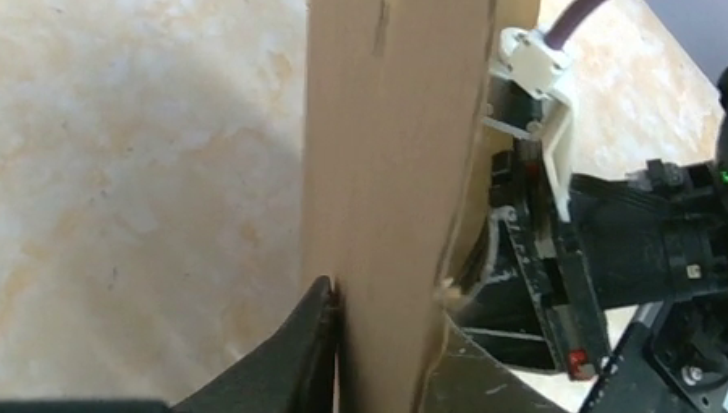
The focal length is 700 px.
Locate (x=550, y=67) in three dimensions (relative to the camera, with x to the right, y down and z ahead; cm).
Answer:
(6.7, -5.0, 25.0)

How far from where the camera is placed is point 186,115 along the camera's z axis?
1.220 feet

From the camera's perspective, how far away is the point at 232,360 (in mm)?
331

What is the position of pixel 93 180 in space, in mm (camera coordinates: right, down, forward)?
(-128, -12, 331)

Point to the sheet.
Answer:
(400, 133)

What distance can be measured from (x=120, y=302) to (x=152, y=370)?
1.33 inches

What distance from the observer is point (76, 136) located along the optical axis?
0.336m

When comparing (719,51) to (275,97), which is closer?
(275,97)

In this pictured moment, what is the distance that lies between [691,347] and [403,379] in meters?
0.458

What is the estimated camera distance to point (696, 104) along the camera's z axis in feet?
2.166

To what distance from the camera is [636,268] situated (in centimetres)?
29.5

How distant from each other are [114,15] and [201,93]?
0.061m

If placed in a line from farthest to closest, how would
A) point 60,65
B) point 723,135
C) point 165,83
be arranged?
1. point 165,83
2. point 60,65
3. point 723,135

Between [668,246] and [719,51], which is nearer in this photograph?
[668,246]

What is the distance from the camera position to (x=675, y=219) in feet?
0.951

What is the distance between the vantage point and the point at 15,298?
11.57 inches

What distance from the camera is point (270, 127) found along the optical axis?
39.7cm

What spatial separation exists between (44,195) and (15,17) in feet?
0.318
